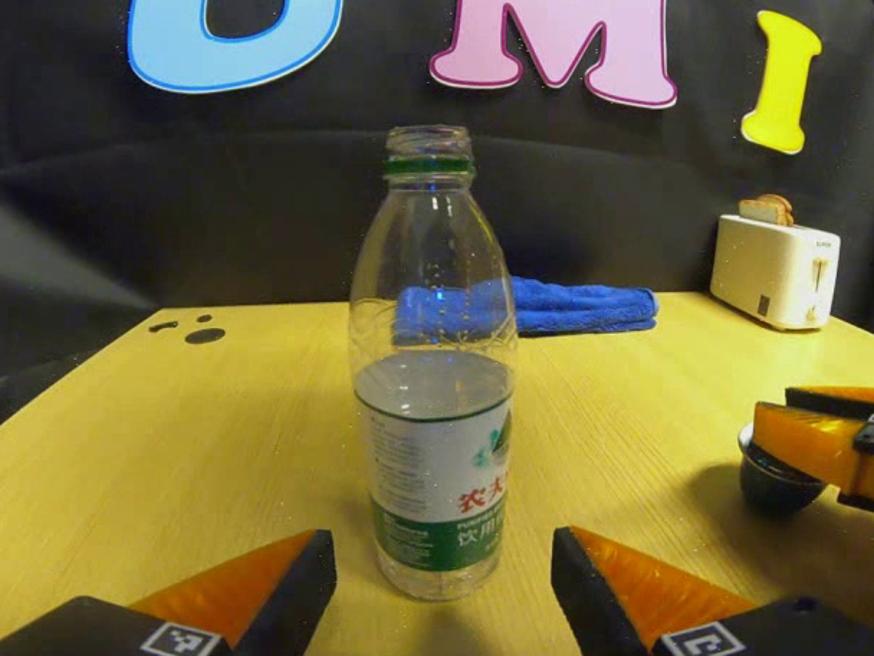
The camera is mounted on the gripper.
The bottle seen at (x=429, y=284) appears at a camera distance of 13.3 centimetres.
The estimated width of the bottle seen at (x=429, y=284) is 5.3 centimetres.
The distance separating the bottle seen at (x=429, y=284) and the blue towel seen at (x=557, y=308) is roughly 42.8 centimetres.
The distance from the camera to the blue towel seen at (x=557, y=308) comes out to 53.4 centimetres.
